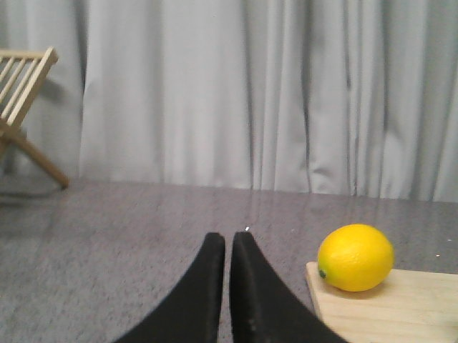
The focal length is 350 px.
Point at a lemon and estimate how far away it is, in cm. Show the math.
Position in the image: (356, 254)
Endpoints: (318, 257), (393, 257)
Size in pixels = 393 - 318 = 75 px
True size ~ 7.8 cm
Distance from the camera = focal length * true size / size in pixels = 350 * 7.8 / 75 = 36.4 cm
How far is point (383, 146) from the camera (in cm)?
73.9
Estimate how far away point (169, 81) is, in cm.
73.8
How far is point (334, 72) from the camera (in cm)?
68.6
